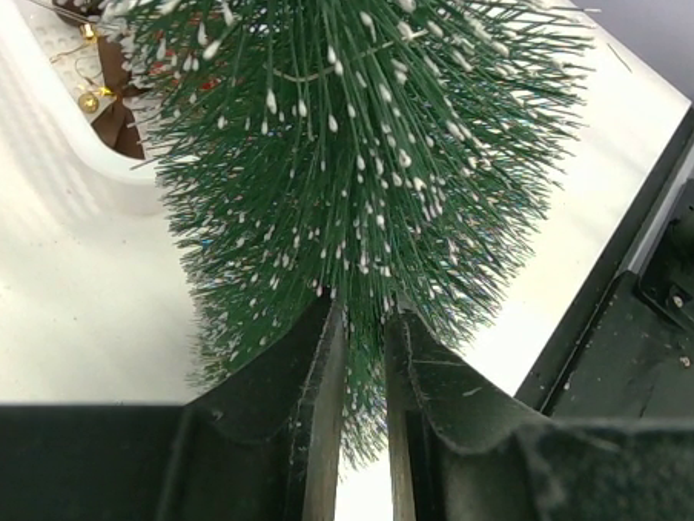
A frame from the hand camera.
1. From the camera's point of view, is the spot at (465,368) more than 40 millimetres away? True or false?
true
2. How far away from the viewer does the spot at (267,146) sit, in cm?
The camera is 14.6 centimetres from the spot at (267,146).
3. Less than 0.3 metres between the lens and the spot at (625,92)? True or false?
false
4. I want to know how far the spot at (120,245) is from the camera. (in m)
Around 0.387 metres.
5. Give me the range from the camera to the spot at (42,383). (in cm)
It's roughly 33.5 centimetres from the lens.
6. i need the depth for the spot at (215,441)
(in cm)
The depth is 4.2 centimetres.
